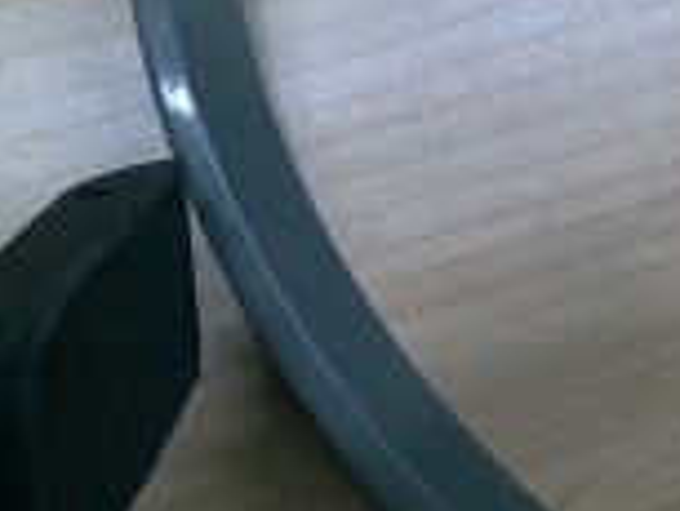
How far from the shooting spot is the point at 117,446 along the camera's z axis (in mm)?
82

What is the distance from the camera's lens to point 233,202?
0.09 meters

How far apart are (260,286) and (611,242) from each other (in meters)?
0.05

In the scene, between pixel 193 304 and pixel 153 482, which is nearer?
pixel 193 304

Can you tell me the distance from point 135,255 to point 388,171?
50mm

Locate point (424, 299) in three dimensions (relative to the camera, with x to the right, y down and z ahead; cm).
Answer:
(1.1, 0.5, 12.3)

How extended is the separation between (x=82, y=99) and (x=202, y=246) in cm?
3.5

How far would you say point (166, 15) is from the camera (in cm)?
9.7

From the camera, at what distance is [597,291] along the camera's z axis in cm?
12.3

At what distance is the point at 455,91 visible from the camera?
0.13m

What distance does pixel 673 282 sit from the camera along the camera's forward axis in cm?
12.3

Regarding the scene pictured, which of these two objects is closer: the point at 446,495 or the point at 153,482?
the point at 446,495

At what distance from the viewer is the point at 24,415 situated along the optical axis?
2.69 inches

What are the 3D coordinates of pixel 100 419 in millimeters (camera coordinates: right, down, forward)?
(-18, 13, 79)

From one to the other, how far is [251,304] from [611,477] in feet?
0.18

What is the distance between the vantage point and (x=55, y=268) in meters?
0.08

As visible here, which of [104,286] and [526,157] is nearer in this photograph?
[104,286]

